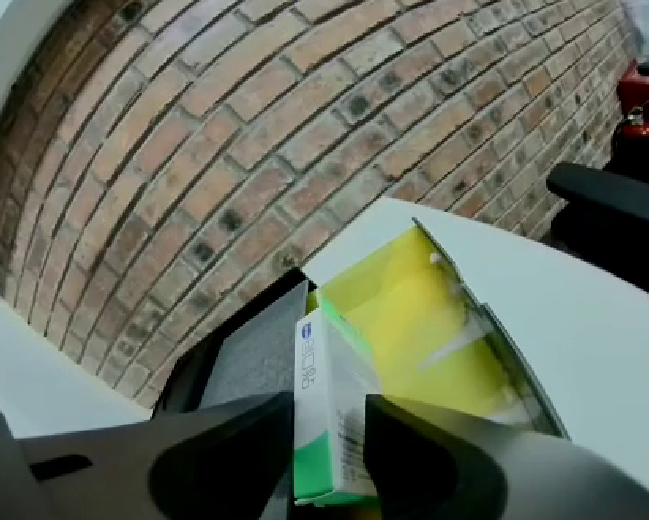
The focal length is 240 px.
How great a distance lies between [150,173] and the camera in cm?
34.8

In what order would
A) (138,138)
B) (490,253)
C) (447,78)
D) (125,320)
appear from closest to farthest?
(490,253) < (138,138) < (447,78) < (125,320)

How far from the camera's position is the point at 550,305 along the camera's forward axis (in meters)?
0.12

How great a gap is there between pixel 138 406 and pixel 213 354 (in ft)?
1.82

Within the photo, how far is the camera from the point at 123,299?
408 millimetres

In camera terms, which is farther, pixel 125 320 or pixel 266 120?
pixel 125 320

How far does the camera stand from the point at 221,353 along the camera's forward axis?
25.3 centimetres

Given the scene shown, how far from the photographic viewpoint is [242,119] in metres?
0.35

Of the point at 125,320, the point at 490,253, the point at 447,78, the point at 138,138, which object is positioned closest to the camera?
the point at 490,253

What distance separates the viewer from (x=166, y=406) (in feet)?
0.72

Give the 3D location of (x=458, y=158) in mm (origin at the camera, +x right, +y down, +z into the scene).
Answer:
(269, -209, 430)

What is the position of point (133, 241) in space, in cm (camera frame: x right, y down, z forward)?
(-35.4, -4.1, 37.8)

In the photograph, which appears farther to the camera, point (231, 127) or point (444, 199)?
point (444, 199)

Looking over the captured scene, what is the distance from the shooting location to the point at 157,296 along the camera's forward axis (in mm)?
420

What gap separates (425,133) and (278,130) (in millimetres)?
265

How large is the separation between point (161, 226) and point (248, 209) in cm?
16.3

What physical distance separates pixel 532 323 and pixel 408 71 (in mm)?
448

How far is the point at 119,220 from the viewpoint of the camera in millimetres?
360

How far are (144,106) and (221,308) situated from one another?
1.294 ft

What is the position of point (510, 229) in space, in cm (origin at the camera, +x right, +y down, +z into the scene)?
(47.2, -8.5, 51.4)

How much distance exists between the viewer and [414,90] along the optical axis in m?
0.37

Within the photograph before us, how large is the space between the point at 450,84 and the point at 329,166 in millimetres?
295

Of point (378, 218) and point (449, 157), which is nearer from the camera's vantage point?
point (378, 218)
